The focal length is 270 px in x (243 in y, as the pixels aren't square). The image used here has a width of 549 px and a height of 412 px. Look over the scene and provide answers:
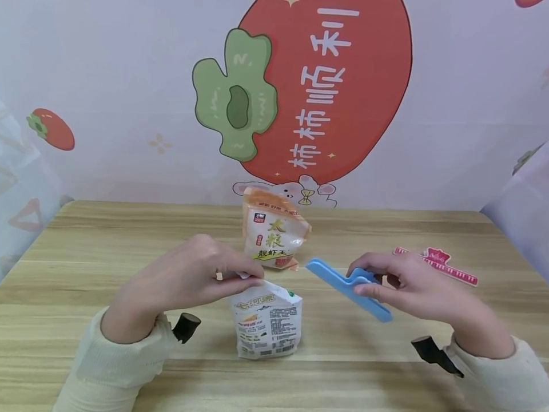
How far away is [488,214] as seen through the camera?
0.680m

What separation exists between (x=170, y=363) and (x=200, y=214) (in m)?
0.318

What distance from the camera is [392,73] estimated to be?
1.337 feet

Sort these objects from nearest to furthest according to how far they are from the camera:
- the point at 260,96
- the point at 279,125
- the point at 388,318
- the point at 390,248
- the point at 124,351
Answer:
1. the point at 124,351
2. the point at 388,318
3. the point at 260,96
4. the point at 279,125
5. the point at 390,248

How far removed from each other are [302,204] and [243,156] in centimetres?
20.6

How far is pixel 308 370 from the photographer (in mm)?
371

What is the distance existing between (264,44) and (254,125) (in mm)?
136

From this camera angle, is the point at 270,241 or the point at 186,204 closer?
the point at 270,241

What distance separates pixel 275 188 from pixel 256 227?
0.174 m

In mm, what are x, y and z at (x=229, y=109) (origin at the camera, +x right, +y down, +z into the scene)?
(-75, -178, 440)

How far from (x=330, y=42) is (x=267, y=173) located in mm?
272

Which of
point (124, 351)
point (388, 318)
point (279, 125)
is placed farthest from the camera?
point (279, 125)

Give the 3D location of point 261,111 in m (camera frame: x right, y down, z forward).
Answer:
(-0.022, -0.177, 0.450)

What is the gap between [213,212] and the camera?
23.66 inches

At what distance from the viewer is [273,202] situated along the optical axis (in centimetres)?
42.6

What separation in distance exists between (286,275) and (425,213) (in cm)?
37.5

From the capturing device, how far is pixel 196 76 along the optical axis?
1.298ft

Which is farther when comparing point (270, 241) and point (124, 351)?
point (270, 241)

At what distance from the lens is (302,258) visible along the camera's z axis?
0.552 metres

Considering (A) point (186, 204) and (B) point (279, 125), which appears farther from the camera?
(A) point (186, 204)

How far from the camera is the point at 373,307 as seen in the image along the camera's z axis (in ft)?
1.173

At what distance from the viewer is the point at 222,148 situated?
497 millimetres

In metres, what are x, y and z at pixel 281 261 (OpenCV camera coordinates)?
(0.011, 0.113, 0.485)
